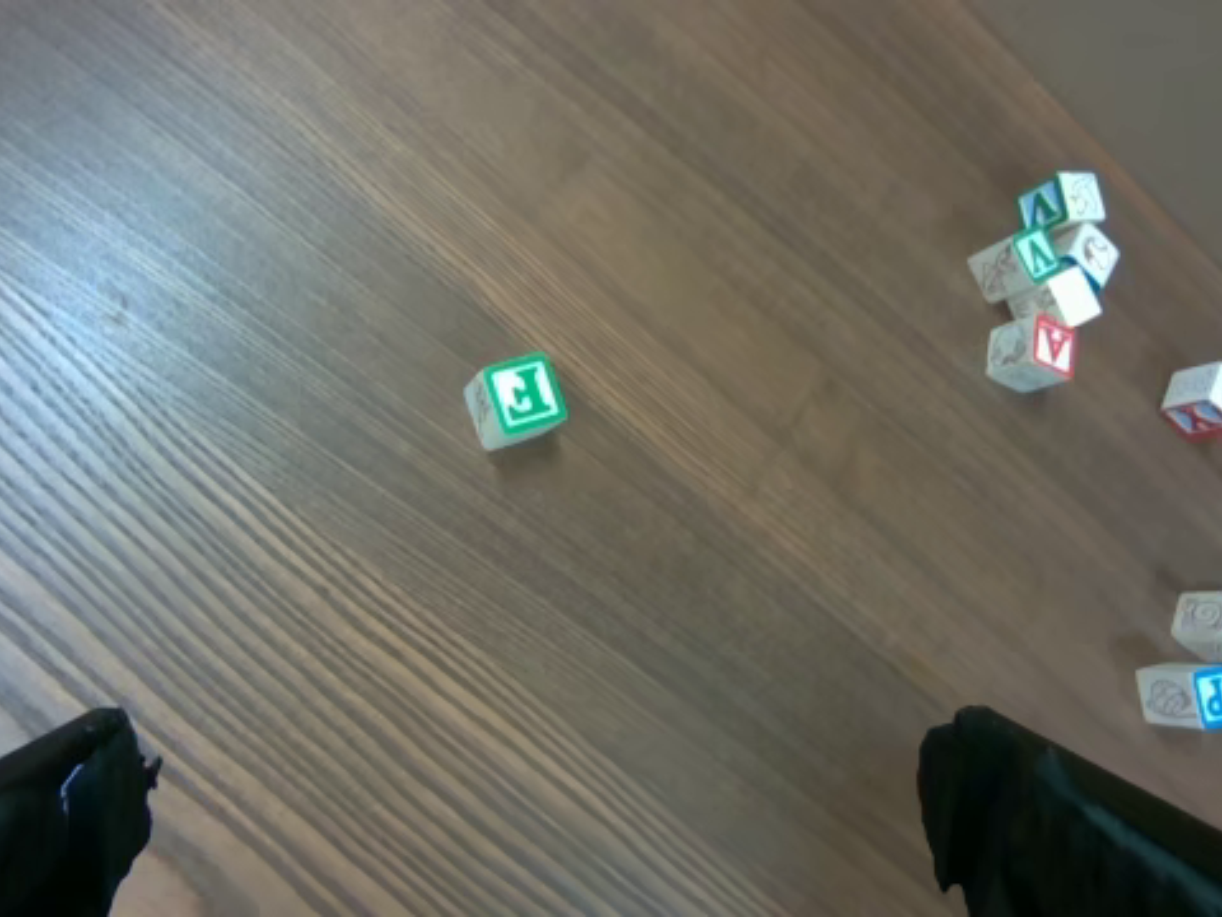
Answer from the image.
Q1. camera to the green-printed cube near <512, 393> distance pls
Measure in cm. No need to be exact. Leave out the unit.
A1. 33

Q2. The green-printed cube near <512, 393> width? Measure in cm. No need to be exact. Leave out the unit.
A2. 4

